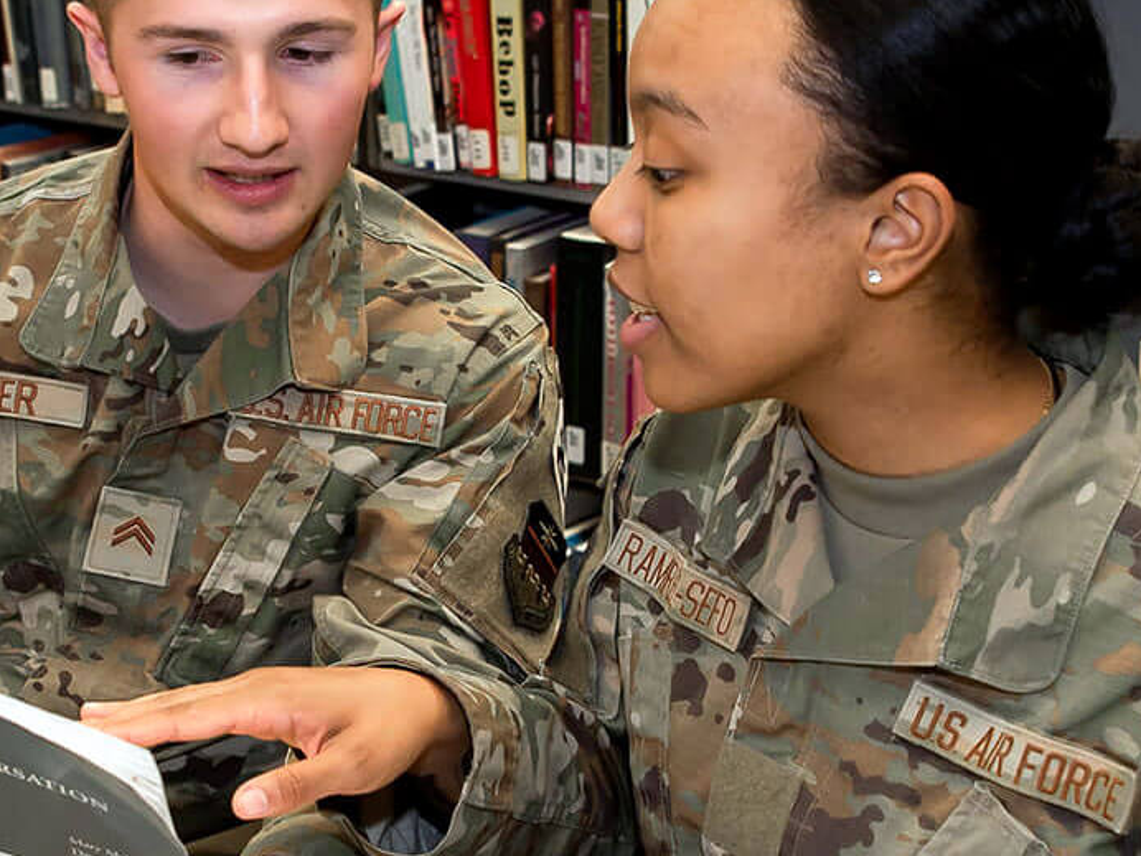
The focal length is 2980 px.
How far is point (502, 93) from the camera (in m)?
2.562
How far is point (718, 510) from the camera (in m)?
1.521
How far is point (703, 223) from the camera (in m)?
1.362
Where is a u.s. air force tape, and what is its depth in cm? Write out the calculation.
Location: (1018, 756)
Endpoints: (901, 708), (1131, 804)
Span in pixels = √((1131 − 901)² + (804 − 708)²) = 249 px
Actual span ≈ 11.7 cm
Distance = focal length × actual span / span in pixels = 2980 × 11.7 / 249 = 140.0 cm
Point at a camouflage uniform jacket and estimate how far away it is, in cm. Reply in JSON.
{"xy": [131, 467], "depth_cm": 173.3}
